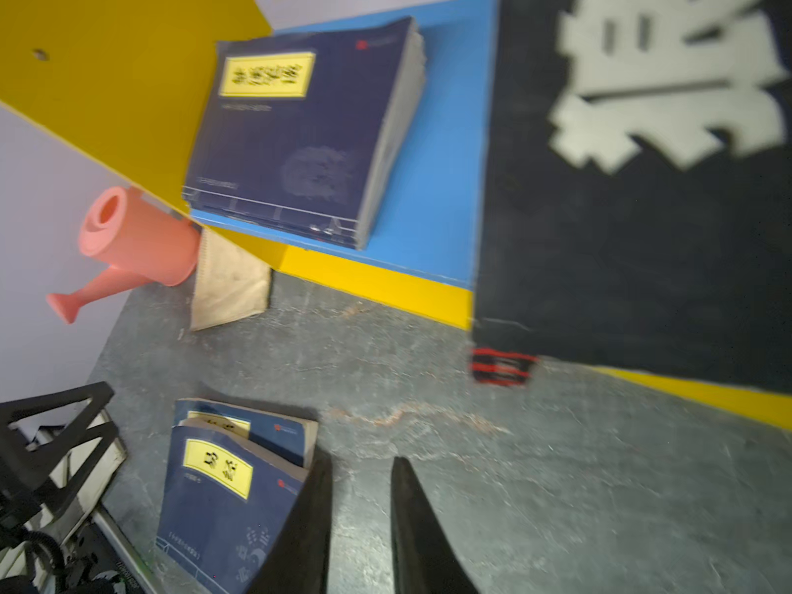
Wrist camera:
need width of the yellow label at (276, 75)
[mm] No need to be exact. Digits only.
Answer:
33
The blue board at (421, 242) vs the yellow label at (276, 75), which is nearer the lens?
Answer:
blue board
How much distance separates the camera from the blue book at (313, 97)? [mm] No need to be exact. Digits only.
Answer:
237
